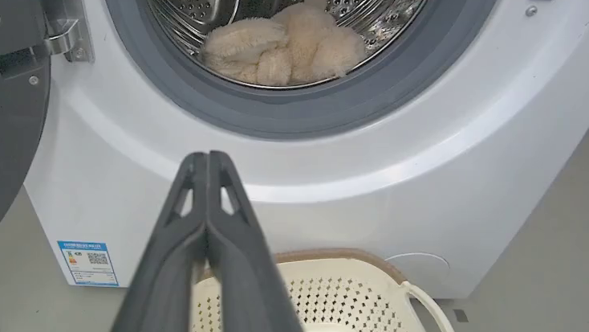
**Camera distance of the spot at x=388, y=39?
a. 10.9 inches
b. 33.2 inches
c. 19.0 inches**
c.

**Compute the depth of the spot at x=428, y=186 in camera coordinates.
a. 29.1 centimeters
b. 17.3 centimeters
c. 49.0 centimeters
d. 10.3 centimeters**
c.

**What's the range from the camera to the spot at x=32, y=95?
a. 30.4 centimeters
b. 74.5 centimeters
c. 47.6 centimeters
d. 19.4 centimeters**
a.

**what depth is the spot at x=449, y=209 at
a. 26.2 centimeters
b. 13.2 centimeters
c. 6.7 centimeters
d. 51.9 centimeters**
d.

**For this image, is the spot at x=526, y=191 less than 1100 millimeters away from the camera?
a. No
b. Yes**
b.

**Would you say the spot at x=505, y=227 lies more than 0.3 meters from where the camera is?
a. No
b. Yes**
b.

